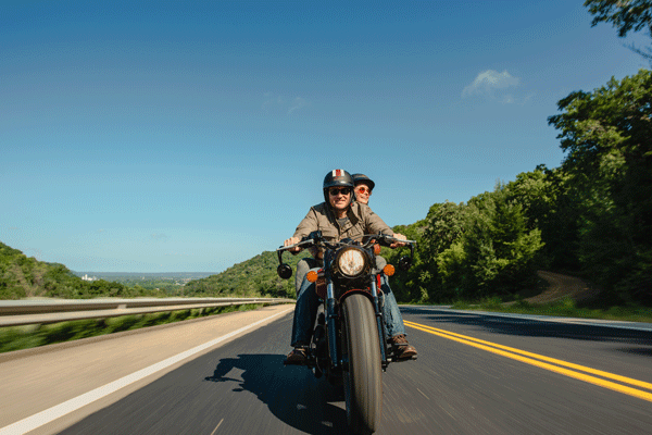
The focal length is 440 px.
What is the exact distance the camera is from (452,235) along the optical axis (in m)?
59.8

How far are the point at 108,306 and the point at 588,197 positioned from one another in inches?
1109

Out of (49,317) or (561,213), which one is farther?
(561,213)

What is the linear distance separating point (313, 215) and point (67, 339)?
5204 mm

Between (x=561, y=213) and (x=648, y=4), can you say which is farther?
(x=561, y=213)

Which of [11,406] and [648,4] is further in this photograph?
[648,4]

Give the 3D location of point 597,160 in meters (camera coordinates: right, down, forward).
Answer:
(19.32, -4.07, 31.02)

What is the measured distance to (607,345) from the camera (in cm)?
625

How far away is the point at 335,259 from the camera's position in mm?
3047

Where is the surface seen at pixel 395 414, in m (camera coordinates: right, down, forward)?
(0.47, 1.36, 3.00)

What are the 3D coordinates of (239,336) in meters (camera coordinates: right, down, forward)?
(-1.73, 2.38, 8.70)

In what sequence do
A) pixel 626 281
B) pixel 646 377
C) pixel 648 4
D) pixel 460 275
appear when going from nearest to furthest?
pixel 646 377
pixel 648 4
pixel 626 281
pixel 460 275

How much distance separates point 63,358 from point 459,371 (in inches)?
189

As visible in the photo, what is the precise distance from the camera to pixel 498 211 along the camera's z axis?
1596 inches

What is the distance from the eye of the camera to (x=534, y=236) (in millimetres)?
38938

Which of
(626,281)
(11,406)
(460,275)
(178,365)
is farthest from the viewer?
(460,275)

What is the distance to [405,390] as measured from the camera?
12.3ft

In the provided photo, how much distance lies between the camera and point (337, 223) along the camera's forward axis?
4.20 m

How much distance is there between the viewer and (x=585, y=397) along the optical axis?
10.9 feet

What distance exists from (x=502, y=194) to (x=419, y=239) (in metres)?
22.9

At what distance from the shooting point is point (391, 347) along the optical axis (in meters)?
3.53

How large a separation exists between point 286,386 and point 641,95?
1351 inches

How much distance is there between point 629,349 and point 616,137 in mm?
28832
